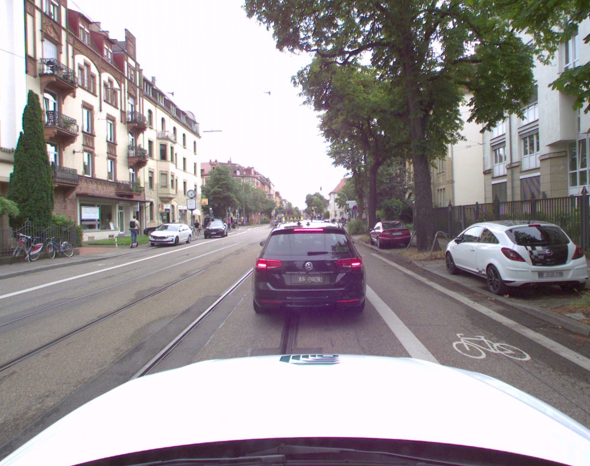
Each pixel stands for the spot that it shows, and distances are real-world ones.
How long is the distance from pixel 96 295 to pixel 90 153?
85.8 feet

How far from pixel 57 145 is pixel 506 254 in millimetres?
28873

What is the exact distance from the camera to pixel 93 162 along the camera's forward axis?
98.0 ft

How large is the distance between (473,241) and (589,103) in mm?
3991

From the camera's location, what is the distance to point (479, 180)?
119 ft

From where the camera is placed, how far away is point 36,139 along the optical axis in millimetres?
16336

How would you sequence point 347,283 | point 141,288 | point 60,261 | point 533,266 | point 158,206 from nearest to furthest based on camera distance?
point 347,283, point 533,266, point 141,288, point 60,261, point 158,206

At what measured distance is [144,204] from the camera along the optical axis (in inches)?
1535

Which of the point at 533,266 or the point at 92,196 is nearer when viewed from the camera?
the point at 533,266

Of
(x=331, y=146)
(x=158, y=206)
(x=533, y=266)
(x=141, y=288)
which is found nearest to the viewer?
(x=533, y=266)

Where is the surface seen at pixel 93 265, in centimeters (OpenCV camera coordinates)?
(-781, 121, 1442)

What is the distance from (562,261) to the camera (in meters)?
6.85

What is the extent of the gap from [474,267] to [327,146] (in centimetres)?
2711

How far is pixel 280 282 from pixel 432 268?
292 inches

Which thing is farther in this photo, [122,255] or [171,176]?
[171,176]

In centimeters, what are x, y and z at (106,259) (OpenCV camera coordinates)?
(-862, 118, 1692)

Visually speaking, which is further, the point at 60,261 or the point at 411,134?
the point at 60,261

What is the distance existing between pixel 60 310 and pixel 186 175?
48888 millimetres

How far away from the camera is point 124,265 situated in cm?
1366

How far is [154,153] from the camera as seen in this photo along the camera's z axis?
41.8 metres

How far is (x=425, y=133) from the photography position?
14373 millimetres

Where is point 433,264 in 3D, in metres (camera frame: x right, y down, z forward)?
(4.52, 1.00, 11.70)

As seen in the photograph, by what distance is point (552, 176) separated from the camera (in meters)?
20.9
